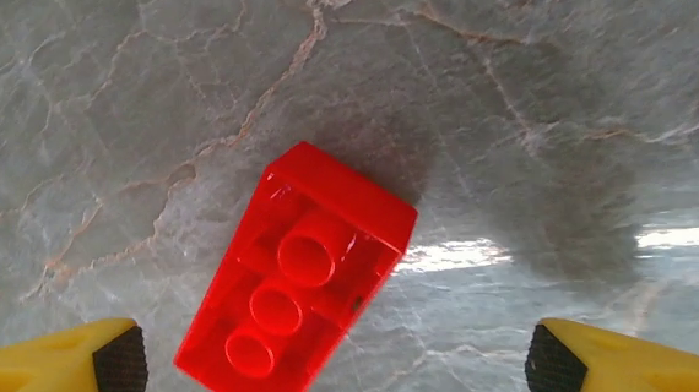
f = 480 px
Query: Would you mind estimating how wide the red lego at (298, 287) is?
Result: About 3.1 cm, judging by the image.
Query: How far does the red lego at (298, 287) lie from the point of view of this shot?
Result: 10.3 cm from the camera.
